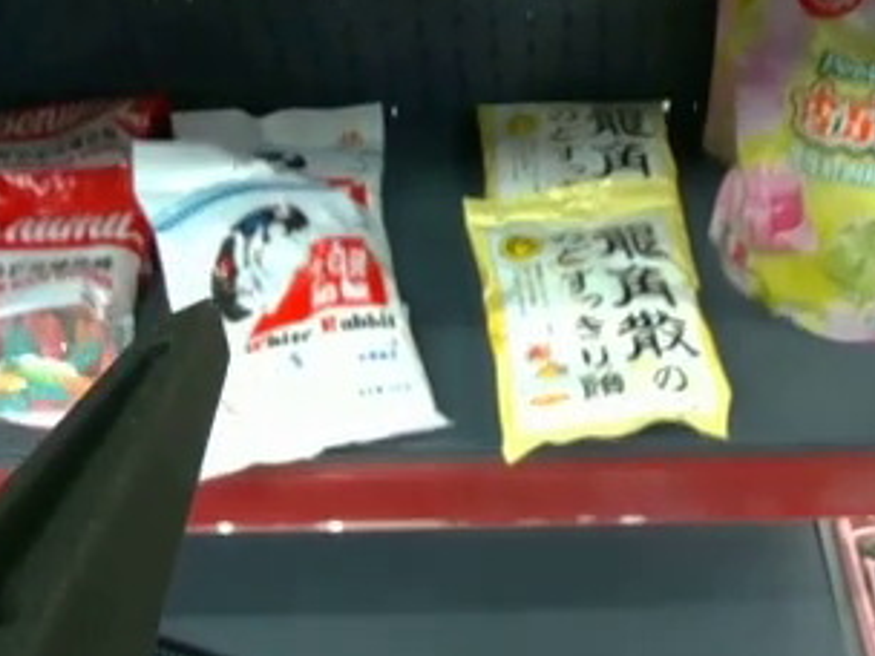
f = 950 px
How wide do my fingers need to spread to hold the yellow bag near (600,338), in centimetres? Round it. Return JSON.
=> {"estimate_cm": 12}
